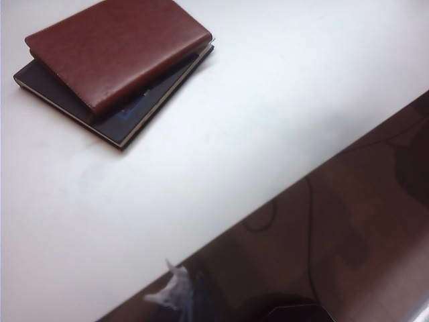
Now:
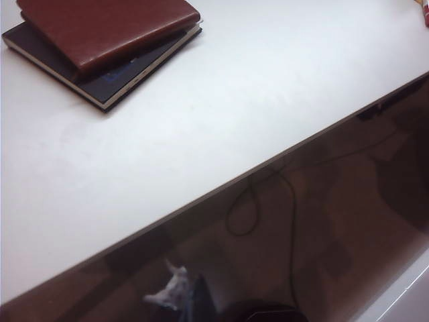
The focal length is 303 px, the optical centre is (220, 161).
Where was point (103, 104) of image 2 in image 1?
[119, 144]
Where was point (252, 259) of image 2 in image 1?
[270, 253]
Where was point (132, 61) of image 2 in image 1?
[145, 94]
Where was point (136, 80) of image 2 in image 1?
[150, 112]
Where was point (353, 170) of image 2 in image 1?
[371, 157]
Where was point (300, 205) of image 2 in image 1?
[317, 197]
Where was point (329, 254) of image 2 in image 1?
[347, 245]
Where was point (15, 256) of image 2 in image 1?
[47, 309]
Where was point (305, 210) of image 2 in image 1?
[322, 202]
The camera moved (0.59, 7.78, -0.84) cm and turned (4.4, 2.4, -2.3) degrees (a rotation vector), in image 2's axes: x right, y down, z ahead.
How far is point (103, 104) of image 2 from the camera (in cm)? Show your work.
Same point in image 1: (119, 144)
Lens distortion: small
Without the rotation = (119, 144) rotated by (-4.4, -2.4, 2.3) degrees = (105, 163)
Disparity in y = 163 − 104 = 59 px
Pixels from centre = 163 − 161 = 2 px
Depth = (focal length × move down − pixels from centre × move ahead) / disparity = (303 × 7.78 − 2 × (-0.84)) / 59 = (2357.34 − (-1.68)) / 59 = 2359.02 / 59 = 40.0 cm
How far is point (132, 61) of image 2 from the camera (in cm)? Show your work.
Same point in image 1: (145, 94)
Lens distortion: small
Without the rotation = (145, 94) rotated by (-4.4, -2.4, 2.3) degrees = (135, 114)
Disparity in y = 114 − 61 = 53 px
Pixels from centre = 114 − 161 = -47 px
Depth = (focal length × move down − pixels from centre × move ahead) / disparity = (303 × 7.78 − (-47) × (-0.84)) / 53 = (2357.34 − 39.48) / 53 = 2317.86 / 53 = 43.7 cm
